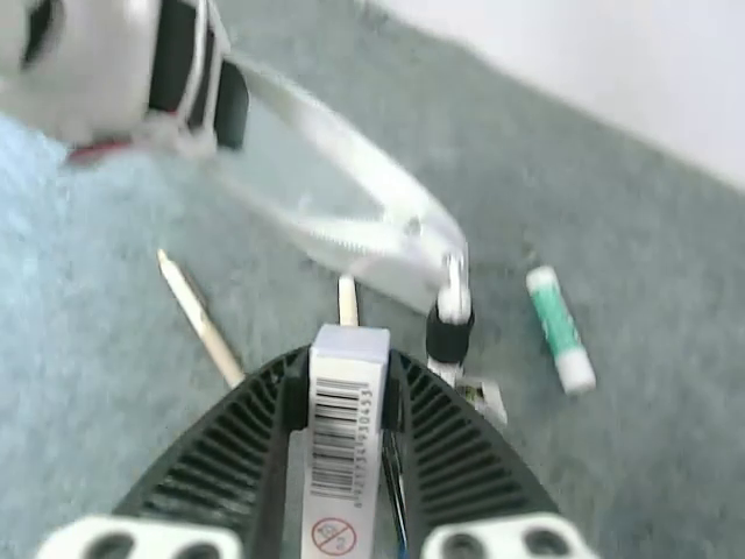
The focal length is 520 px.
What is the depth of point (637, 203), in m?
0.409
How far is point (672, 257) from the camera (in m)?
0.384
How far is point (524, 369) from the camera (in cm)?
34.2
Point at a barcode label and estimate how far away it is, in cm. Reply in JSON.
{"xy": [338, 404], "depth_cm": 11.9}
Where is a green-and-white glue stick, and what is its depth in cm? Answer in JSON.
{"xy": [570, 354], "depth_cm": 32.9}
